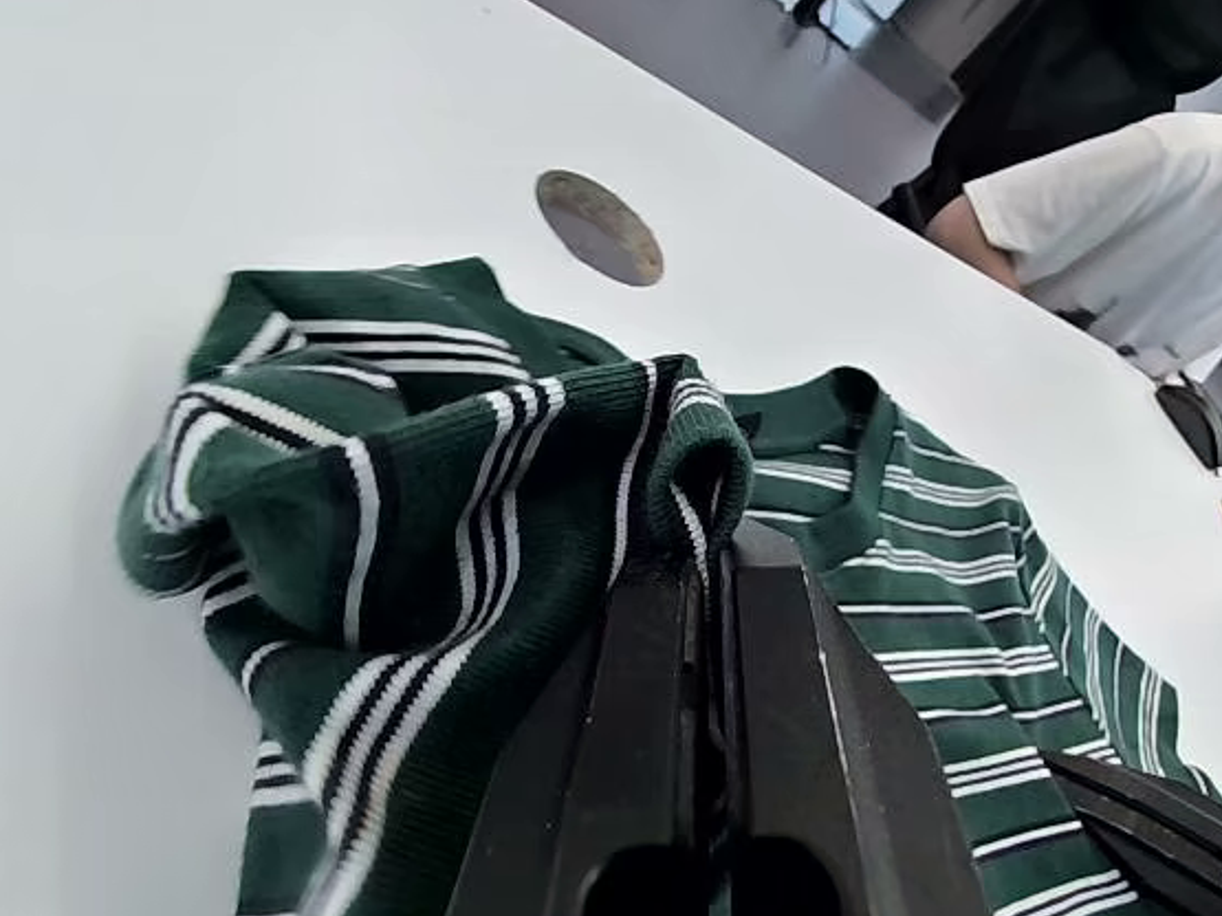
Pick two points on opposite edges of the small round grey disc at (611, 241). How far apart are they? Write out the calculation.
Actual size: about 6.1 cm
Opposite edges: (542, 172), (654, 284)
Size in the image = sqrt((654 - 542)^2 + (284 - 172)^2) = 158 px
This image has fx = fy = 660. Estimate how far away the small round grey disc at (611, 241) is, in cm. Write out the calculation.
Distance from the camera = focal length * actual size / size in the image = 660 * 6.1 / 158 = 25.5 cm
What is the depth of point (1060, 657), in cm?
30.4
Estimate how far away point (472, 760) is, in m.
0.08
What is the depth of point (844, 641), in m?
0.07
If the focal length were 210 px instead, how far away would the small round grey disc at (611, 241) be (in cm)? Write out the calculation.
Distance from the camera = focal length * actual size / size in the image = 210 * 6.1 / 158 = 8.1 cm
